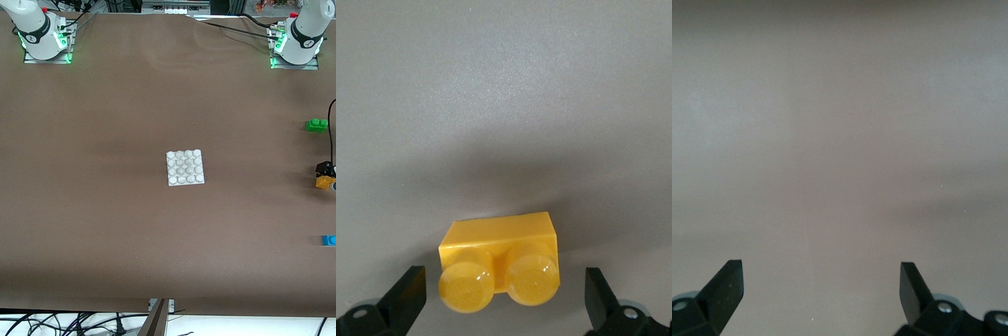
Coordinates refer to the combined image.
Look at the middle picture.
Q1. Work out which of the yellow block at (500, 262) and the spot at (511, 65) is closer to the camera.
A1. The closer one is the yellow block at (500, 262).

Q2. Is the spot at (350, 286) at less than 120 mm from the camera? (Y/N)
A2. N

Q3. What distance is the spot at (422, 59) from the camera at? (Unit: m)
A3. Maybe 0.16 m.

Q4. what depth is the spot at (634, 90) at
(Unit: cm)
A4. Somewhere near 16 cm.

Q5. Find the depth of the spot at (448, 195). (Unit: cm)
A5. Roughly 17 cm from the viewpoint.

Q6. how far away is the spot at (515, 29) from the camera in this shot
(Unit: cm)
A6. The spot at (515, 29) sits about 16 cm away.

